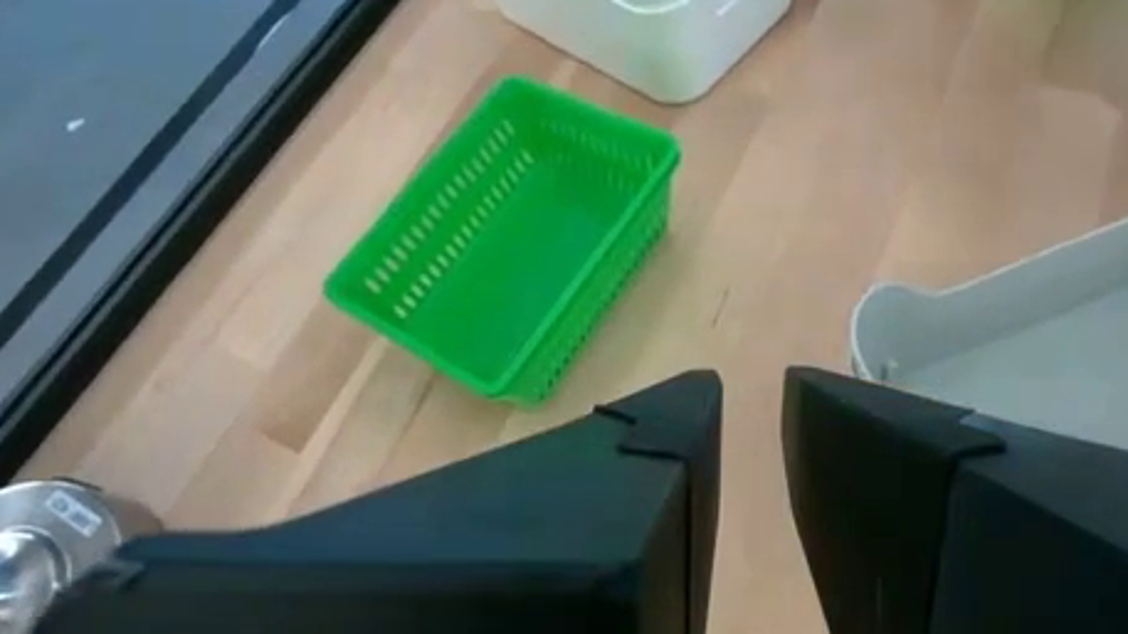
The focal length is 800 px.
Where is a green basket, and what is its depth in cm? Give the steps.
Position in the image: (485, 272)
Opposite edges: (423, 357), (598, 109)
Size in the image = √((598 − 423)² + (357 − 109)²) = 304 px
True size ≈ 15.8 cm
Distance = focal length × true size / size in the image = 800 × 15.8 / 304 = 41.6 cm
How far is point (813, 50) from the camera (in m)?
0.493
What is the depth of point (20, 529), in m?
0.367
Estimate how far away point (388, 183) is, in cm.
49.3
